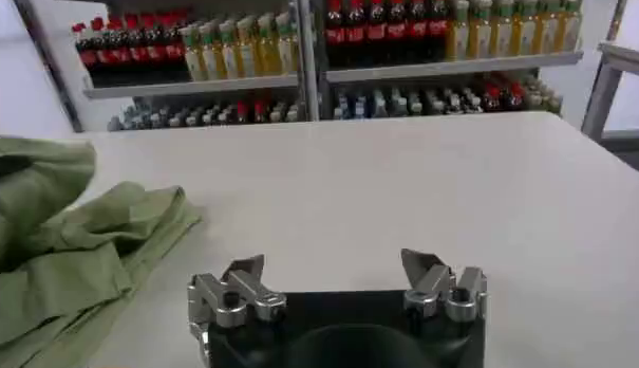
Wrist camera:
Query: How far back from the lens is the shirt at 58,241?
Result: Approx. 330 mm
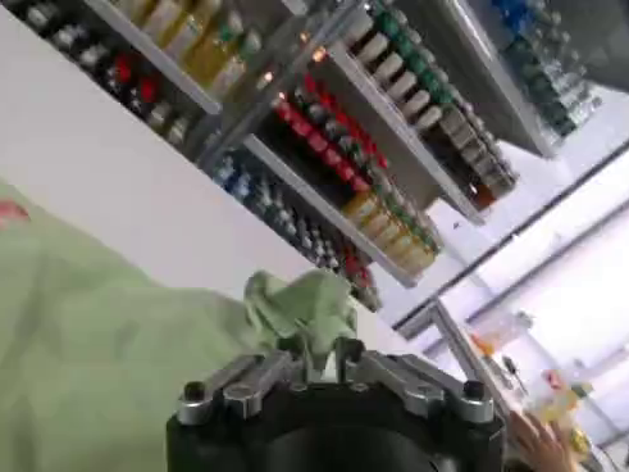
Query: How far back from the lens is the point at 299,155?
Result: Approx. 1365 mm
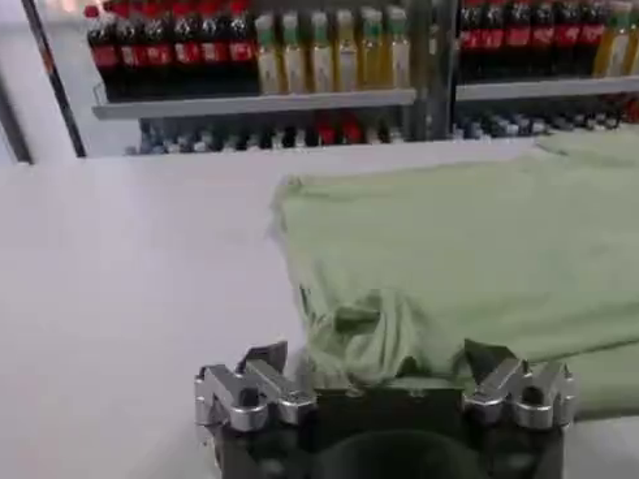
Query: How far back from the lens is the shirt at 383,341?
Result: Approx. 231 mm
